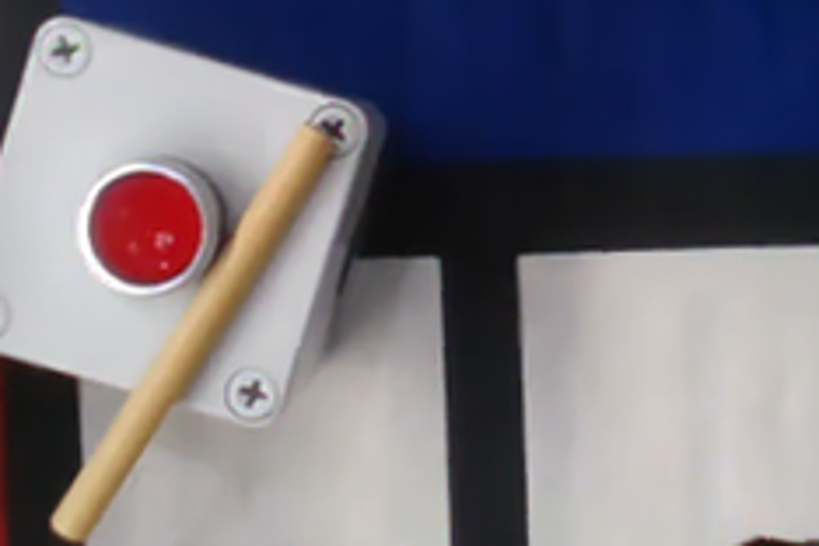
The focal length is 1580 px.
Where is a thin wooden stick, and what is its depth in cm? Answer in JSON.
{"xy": [285, 190], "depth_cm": 33.8}
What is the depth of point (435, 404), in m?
0.425
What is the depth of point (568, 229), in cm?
42.5
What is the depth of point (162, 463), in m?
0.425
